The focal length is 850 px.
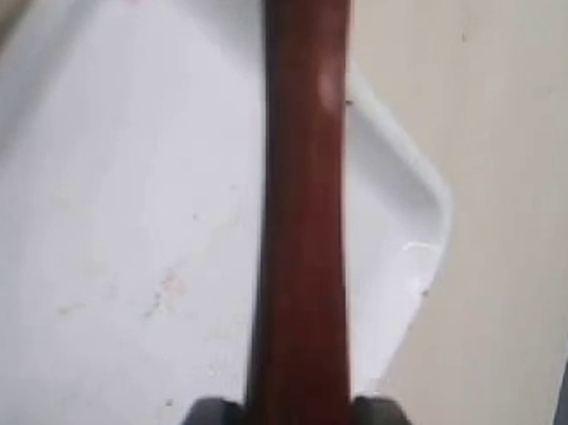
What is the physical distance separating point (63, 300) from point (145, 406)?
0.150 ft

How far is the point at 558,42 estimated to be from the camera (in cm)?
34.5

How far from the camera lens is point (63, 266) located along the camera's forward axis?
0.18 meters

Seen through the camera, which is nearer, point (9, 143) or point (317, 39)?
point (317, 39)

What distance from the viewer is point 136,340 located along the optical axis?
0.21 m

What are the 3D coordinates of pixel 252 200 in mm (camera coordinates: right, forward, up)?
(-8, 226, 3)

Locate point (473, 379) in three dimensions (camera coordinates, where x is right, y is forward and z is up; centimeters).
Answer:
(8.9, 39.7, -7.8)

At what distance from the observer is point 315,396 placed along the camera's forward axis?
103 mm

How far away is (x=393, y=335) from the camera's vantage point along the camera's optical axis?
0.30m

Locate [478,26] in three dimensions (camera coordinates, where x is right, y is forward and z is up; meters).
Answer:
(0.066, 0.291, 0.063)

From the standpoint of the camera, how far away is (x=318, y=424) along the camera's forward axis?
0.10 m

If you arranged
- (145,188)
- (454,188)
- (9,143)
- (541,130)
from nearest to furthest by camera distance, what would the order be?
(9,143), (145,188), (454,188), (541,130)

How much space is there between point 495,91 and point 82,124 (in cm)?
18.7

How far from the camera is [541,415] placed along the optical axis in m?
0.50

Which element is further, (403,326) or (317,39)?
(403,326)

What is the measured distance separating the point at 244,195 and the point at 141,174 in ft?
0.12

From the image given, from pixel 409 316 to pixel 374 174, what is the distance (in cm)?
6.4

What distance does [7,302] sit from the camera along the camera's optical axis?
17.7 cm

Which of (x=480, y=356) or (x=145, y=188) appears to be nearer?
(x=145, y=188)

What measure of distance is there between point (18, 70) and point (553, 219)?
1.019 feet

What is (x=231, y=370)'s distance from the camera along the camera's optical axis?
0.798 feet

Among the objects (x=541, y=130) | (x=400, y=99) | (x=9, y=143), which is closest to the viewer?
(x=9, y=143)
